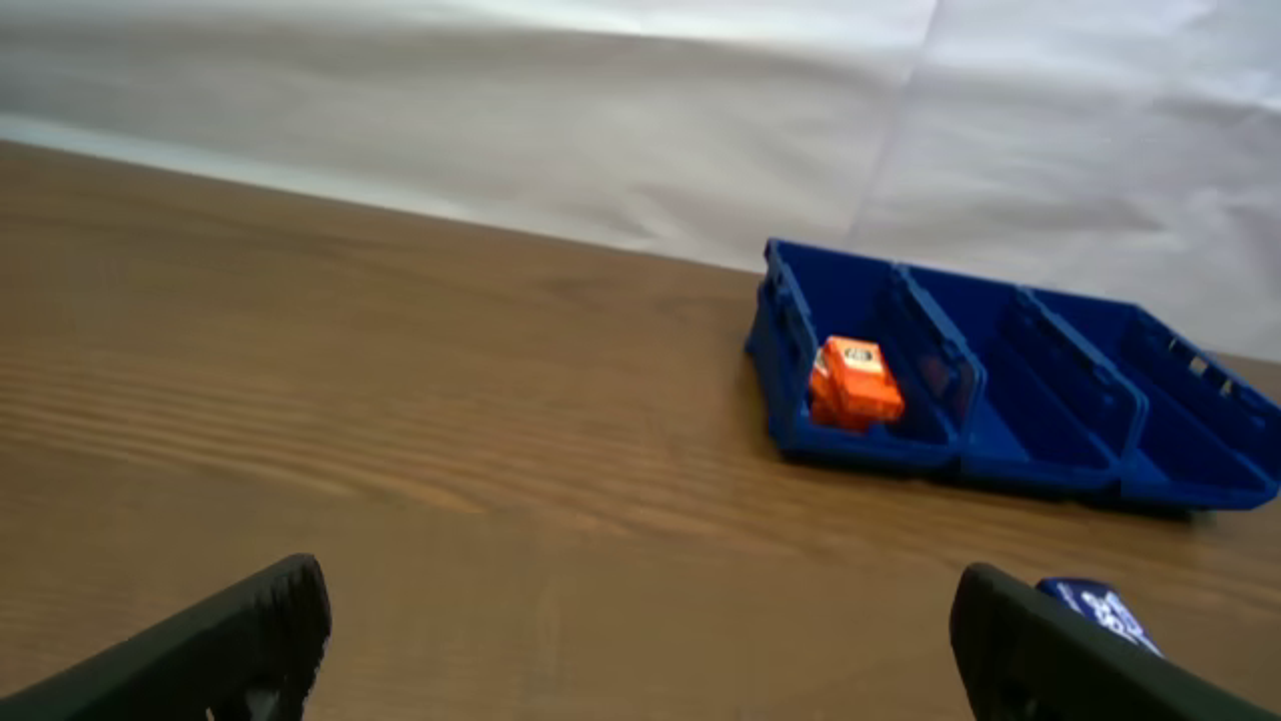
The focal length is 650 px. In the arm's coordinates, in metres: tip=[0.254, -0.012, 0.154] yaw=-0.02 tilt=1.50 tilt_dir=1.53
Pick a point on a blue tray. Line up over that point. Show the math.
Blue tray: pixel (1069, 403)
Going straight down, the gripper lands: below the picture
Gap right in the picture ≈ 0.292 m
Gap up in the picture ≈ 0.293 m
Picture right, in the arm's axes = (cos(yaw), sin(yaw)) = (cos(-0.02), sin(-0.02)) = (1.000, -0.020)
Picture up, in the arm's axes = (-sin(yaw), cos(yaw)) = (0.020, 1.000)
Move = gap right × picture right + gap up × picture up = 0.292 × (1.000, -0.020) + 0.293 × (0.020, 1.000) = (0.298, 0.287) m
New position = tip + move = (0.254, -0.012) + (0.298, 0.287) = (0.552, 0.275) m
Length of the move = √(0.298² + 0.287²) = 0.414 m
Lined up to begin with (within 0.02 m)? 0.414 ≥ 0.02, so no
